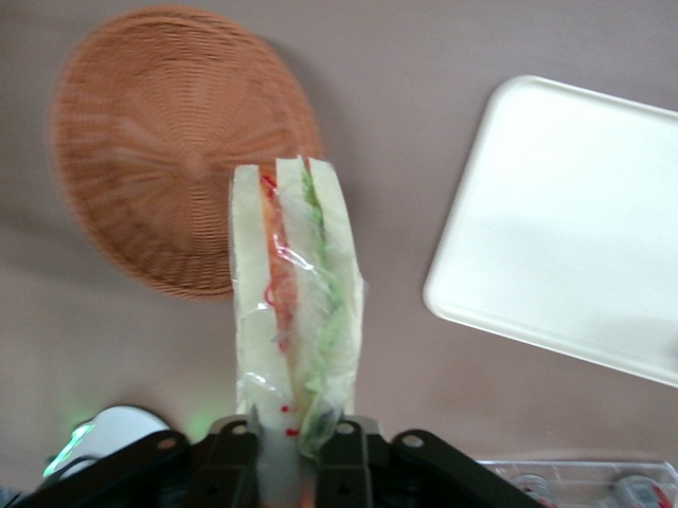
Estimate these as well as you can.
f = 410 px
[request] Find a sandwich. Give the pixel, then the depth in cm.
[reply] column 298, row 307, 12.6 cm
[request] dist the surface at column 534, row 391 to the surface at column 438, row 46 (cm)?
[reply] 40.7 cm
